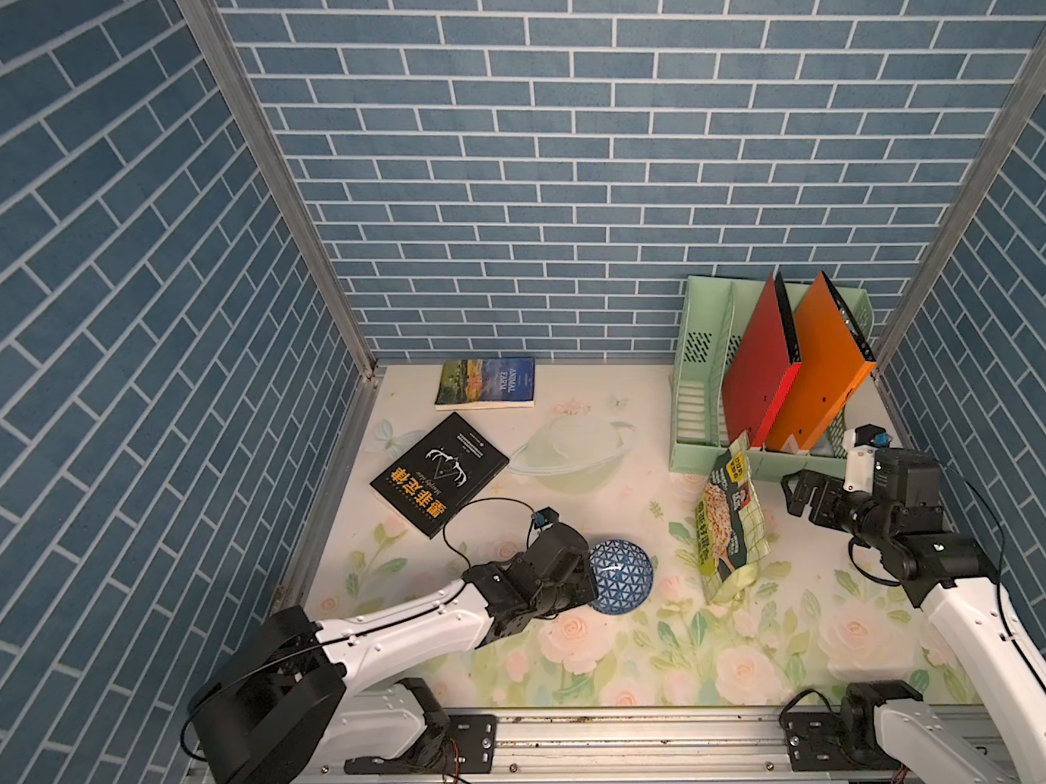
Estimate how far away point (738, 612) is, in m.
0.872
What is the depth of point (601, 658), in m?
0.825
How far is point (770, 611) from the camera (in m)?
0.877
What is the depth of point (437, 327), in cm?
119.3
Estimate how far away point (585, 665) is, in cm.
82.3
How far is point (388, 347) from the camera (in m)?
1.231
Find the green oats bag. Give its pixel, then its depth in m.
(732, 545), 0.810 m
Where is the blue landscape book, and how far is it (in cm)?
(466, 383), 117.9 cm
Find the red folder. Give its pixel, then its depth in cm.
(765, 382), 83.9 cm
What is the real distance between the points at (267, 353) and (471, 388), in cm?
39.0
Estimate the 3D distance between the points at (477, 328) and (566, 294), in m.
0.223
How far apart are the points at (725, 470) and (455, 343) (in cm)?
69.3
